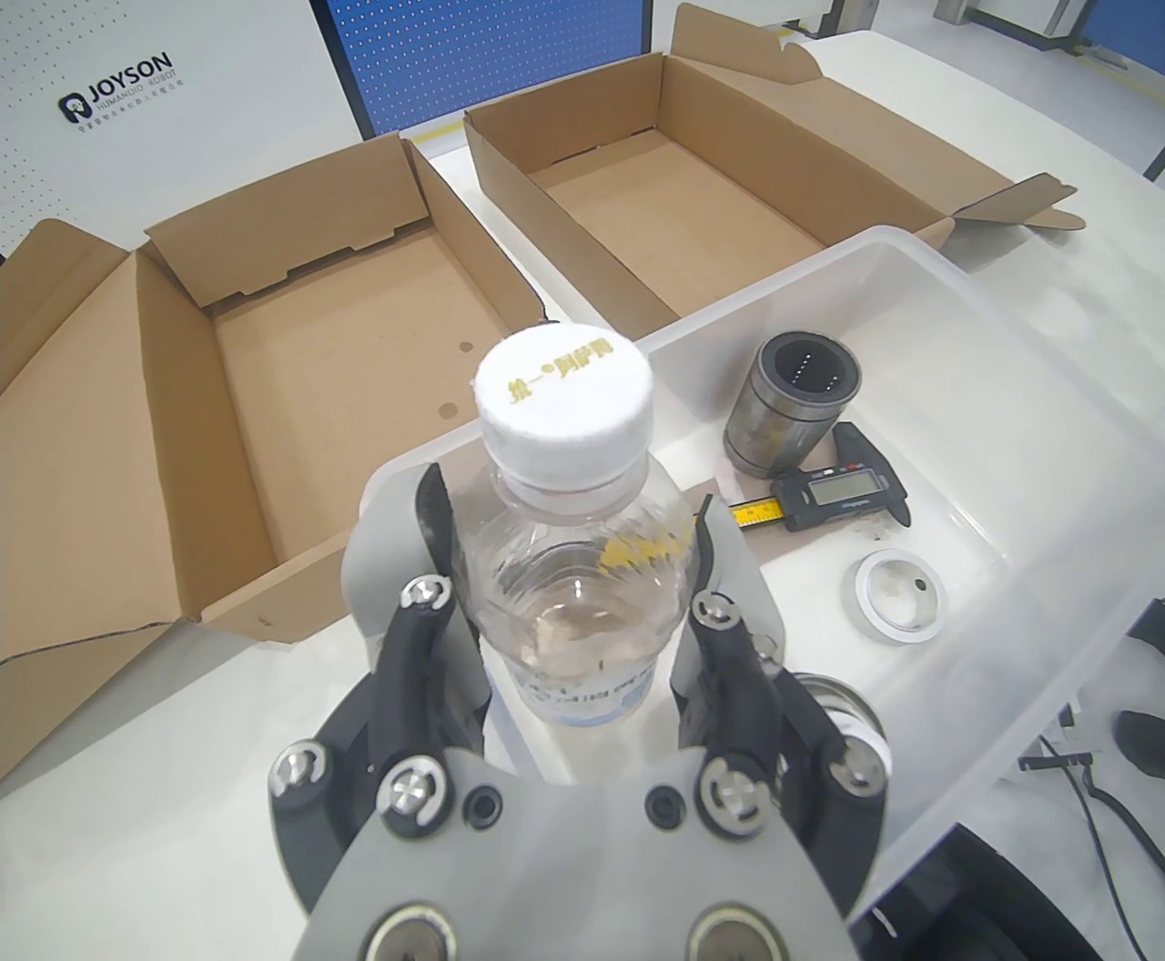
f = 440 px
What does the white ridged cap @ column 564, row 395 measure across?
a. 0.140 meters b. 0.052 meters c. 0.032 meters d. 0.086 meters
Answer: c
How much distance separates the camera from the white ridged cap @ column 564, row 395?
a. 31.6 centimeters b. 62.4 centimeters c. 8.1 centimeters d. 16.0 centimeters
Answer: c
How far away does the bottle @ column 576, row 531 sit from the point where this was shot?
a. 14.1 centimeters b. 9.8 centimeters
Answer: b
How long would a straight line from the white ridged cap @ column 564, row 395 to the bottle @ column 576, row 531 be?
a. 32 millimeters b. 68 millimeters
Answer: a
